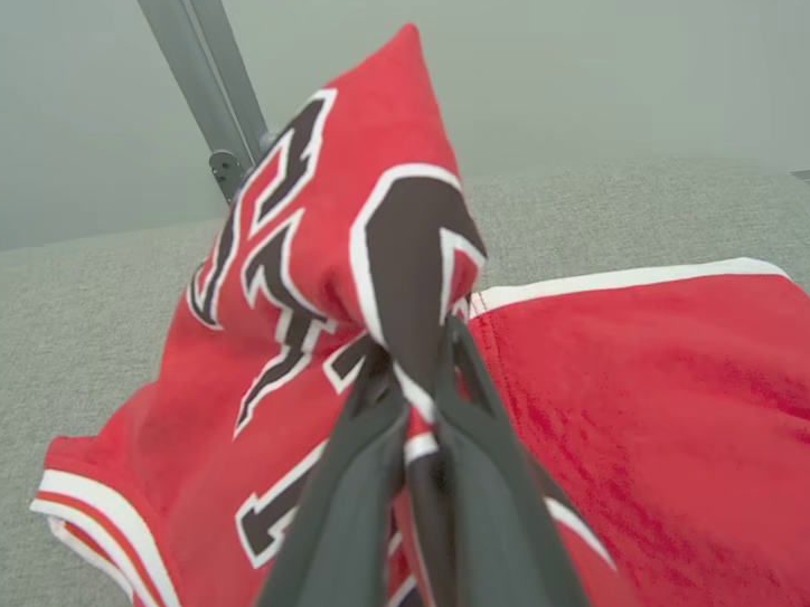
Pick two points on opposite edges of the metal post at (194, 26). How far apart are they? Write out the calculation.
Physical size: about 7.6 cm
Edge pixels: (158, 43), (225, 13)
Size in the image = sqrt((225 - 158)^2 + (43 - 13)^2) = 73 px
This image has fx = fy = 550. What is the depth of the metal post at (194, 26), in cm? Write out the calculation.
Distance from the camera = focal length * physical size / size in the image = 550 * 7.6 / 73 = 57.3 cm
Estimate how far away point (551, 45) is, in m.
0.591
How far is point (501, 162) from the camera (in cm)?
69.8
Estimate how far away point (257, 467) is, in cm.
12.9
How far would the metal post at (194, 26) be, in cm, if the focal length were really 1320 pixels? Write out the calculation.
Distance from the camera = focal length * physical size / size in the image = 1320 * 7.6 / 73 = 137.4 cm
